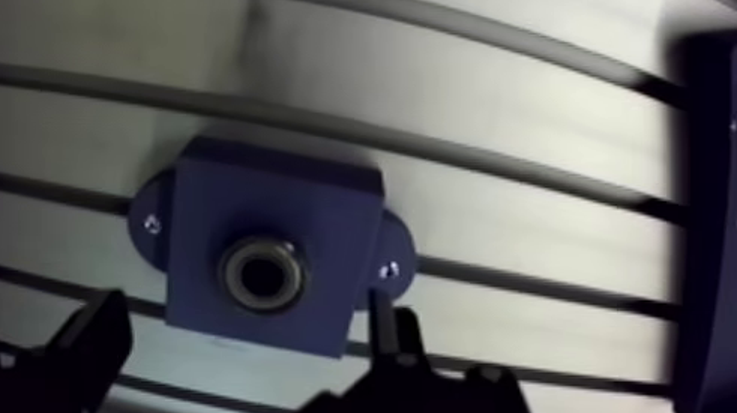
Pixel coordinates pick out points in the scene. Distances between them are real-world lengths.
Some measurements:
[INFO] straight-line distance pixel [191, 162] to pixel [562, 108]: 14.0 centimeters
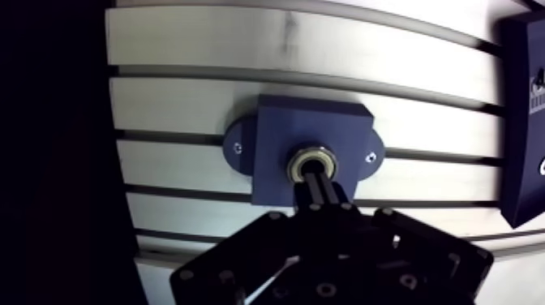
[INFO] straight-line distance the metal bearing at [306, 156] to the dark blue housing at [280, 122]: 2.7 centimeters
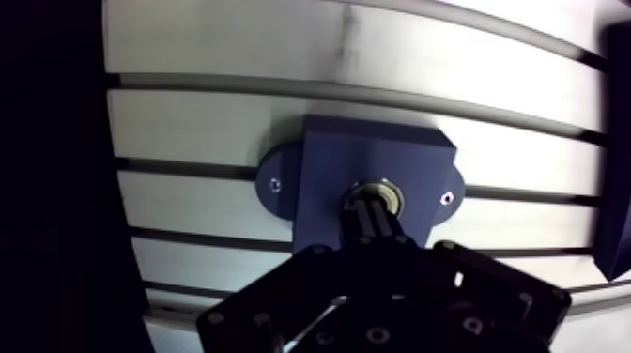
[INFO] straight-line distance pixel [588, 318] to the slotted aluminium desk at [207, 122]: 41.0 centimeters
